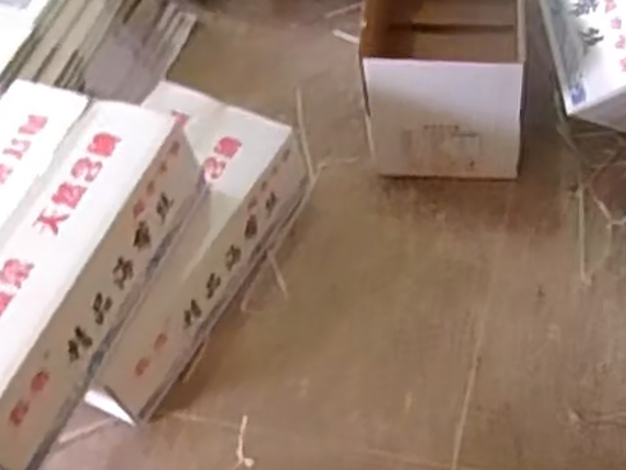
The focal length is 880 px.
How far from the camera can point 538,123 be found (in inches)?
68.58

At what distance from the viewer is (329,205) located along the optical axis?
1.761 meters

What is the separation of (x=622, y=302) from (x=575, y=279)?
3.82 inches

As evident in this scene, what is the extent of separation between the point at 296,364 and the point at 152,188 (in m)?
0.391

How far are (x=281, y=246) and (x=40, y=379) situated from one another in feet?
1.870

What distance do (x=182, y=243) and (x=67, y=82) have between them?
1.378 feet

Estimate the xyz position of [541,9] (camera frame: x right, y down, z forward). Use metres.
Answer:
(0.434, -0.428, 1.632)

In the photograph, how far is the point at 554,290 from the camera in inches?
62.51

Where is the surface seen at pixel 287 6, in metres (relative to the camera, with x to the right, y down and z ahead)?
(-0.051, -0.551, 2.203)

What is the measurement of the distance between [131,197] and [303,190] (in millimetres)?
499

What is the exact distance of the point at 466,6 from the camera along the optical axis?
6.632ft

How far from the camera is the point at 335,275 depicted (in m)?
1.661

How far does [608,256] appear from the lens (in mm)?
1615

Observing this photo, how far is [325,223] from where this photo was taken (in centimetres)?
173.7

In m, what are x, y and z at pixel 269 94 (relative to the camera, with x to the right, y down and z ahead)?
(-0.084, -0.303, 1.974)

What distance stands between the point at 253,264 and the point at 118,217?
1.259ft

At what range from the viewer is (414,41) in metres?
2.093

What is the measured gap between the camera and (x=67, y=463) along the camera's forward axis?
1.533m
